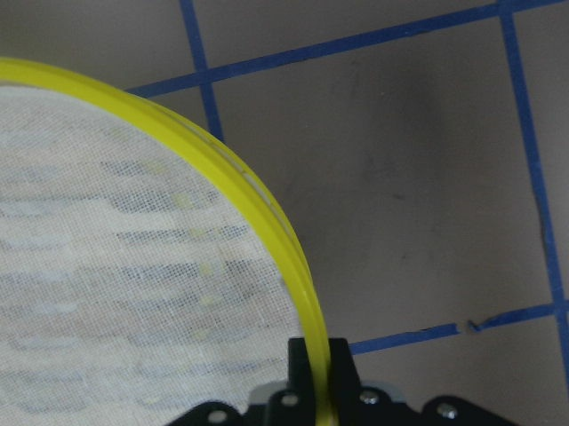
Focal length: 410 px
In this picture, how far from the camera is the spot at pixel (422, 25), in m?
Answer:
Roughly 0.313 metres.
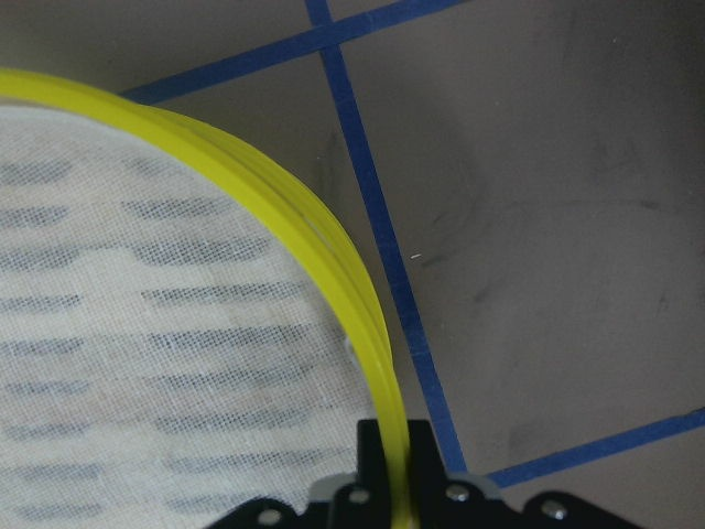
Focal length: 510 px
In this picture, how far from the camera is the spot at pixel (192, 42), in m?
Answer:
Roughly 0.241 metres.
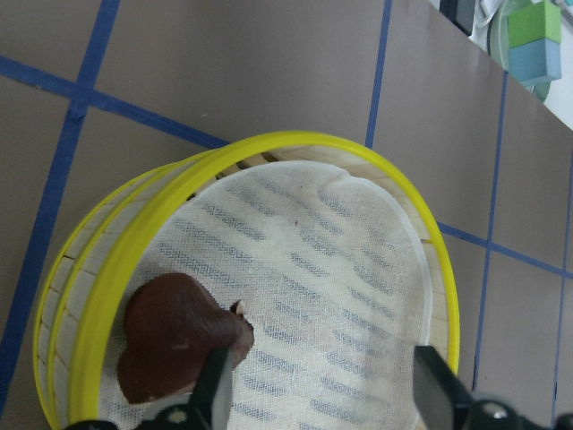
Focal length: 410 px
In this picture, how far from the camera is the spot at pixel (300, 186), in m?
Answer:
Roughly 0.231 metres.
